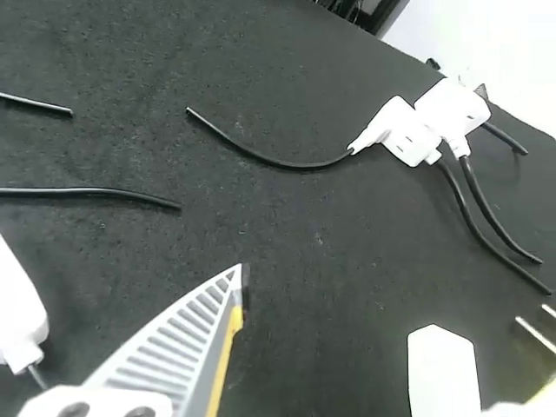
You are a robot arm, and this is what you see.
From the lens, the spot at pixel (182, 277) is about 20.9 cm away.
A string stretched from the spot at pixel (182, 277) to the spot at pixel (539, 40) would measure 115.4 cm.
The actual distance between the spot at pixel (341, 361) and the spot at pixel (272, 208) is close to 10.1 cm.
